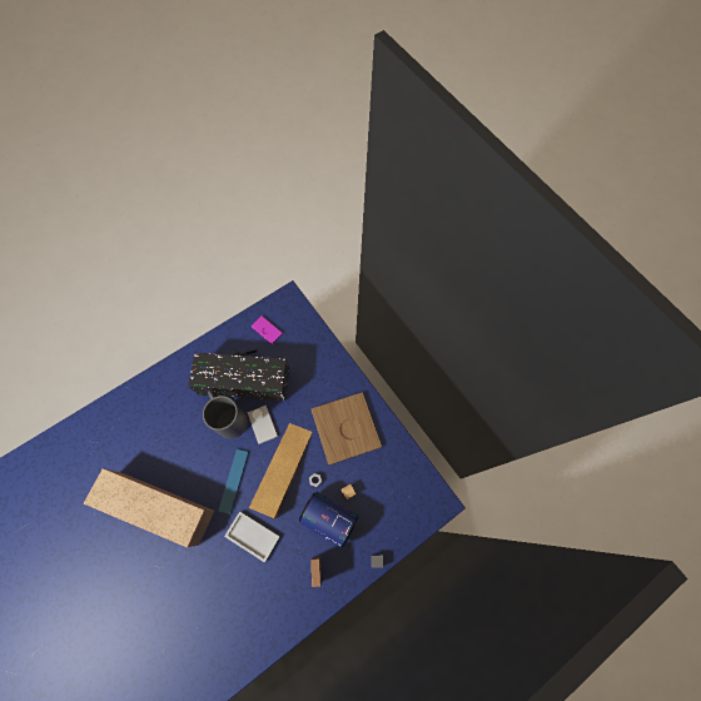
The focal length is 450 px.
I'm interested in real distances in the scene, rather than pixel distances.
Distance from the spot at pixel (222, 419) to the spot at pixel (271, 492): 8 inches
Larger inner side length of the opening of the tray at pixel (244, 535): 4 inches
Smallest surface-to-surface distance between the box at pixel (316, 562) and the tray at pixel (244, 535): 3 inches
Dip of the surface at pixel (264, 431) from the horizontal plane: 0°
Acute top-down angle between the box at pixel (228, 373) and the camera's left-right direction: 4°
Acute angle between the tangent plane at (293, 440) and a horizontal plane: 12°
